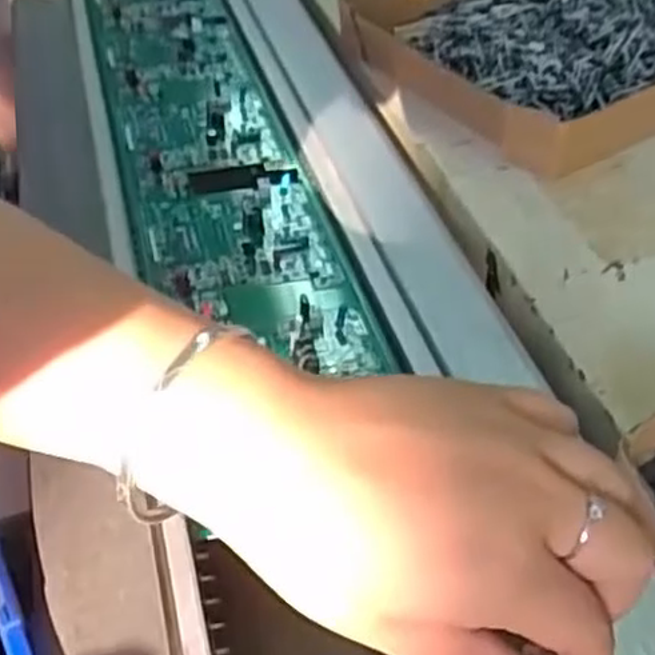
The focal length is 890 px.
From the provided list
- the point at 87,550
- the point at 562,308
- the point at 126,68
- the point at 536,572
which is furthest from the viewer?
the point at 126,68

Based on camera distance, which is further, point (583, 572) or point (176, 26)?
point (176, 26)

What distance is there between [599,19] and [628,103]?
0.410ft

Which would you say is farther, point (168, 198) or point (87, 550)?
point (168, 198)

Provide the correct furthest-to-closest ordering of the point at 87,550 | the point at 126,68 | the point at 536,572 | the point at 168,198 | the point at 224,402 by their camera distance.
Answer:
the point at 126,68
the point at 168,198
the point at 87,550
the point at 224,402
the point at 536,572

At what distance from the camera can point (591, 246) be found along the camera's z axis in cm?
43.4

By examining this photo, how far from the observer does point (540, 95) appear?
1.686 feet

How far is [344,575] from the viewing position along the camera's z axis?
216 millimetres

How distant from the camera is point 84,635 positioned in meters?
0.26

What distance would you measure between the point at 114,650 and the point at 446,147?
14.22 inches

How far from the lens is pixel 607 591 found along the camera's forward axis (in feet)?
0.74

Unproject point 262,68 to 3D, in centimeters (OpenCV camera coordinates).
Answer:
(-4.3, -17.3, 61.5)

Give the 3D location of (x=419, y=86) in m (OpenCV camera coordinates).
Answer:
(0.056, -0.145, 0.546)

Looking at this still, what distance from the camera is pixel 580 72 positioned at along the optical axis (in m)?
0.53

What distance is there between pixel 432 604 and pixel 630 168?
355mm

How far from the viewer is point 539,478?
0.21 m

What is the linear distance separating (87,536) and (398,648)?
117 mm

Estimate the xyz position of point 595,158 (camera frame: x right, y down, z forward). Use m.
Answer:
(0.150, -0.094, 0.494)

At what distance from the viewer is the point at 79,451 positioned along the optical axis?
258 mm

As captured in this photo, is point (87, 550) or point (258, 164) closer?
point (87, 550)

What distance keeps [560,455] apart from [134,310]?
11.7 cm

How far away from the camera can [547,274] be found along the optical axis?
423 millimetres

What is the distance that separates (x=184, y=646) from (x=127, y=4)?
531 millimetres
